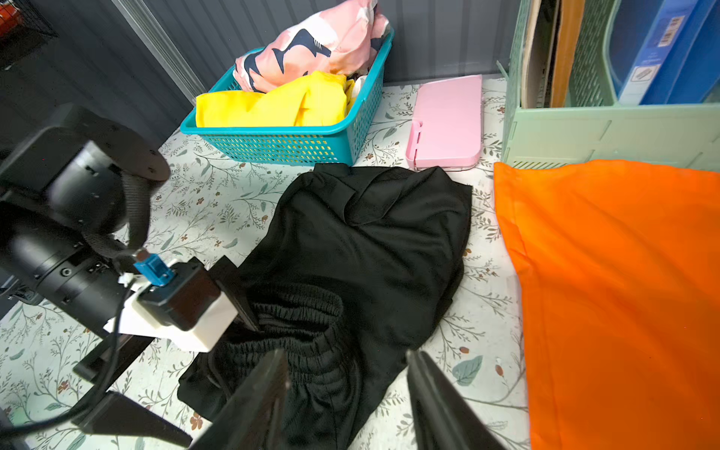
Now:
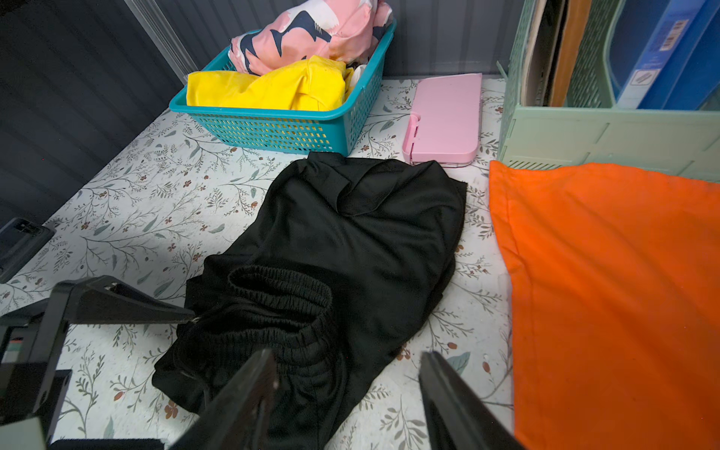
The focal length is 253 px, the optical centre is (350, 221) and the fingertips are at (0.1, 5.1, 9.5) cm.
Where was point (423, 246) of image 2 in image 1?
[430, 252]
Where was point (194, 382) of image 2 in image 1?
[216, 391]
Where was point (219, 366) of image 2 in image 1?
[240, 375]
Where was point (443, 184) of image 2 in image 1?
[447, 189]
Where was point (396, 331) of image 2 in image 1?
[407, 337]
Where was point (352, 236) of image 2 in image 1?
[361, 246]
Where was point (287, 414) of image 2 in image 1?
[305, 422]
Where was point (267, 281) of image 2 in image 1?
[280, 295]
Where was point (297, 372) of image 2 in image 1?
[313, 381]
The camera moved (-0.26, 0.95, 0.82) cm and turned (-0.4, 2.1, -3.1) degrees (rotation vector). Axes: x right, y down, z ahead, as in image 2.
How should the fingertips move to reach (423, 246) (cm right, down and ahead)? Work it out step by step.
In image 1: (430, 252)
Lens distortion: small
Without the rotation = (430, 252) rotated by (0.4, -2.1, 3.1) degrees = (418, 254)
Parallax in y = 254 − 246 = 8 px, too small to triangulate
Estimated depth ≈ 28.8 cm
Right of the camera ≈ 8.4 cm
Down from the camera ≈ 2.7 cm
From the fingertips = (right, down, depth) − fingertips = (8.4, 2.7, 28.8) − (0.1, 5.1, 9.5) = (8.3, -2.4, 19.3) cm
If I closed now, would that point be between the fingertips? no
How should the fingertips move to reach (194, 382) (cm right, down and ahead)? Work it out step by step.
In image 1: (216, 391)
Lens distortion: small
Without the rotation = (216, 391) rotated by (0.4, -2.1, 3.1) degrees = (195, 384)
Parallax in y = 384 − 382 = 2 px, too small to triangulate
Estimated depth ≈ 26.2 cm
Right of the camera ≈ -16.2 cm
Down from the camera ≈ 15.7 cm
From the fingertips = (right, down, depth) − fingertips = (-16.2, 15.7, 26.2) − (0.1, 5.1, 9.5) = (-16.3, 10.6, 16.7) cm
If I closed now, would that point be between the fingertips? no
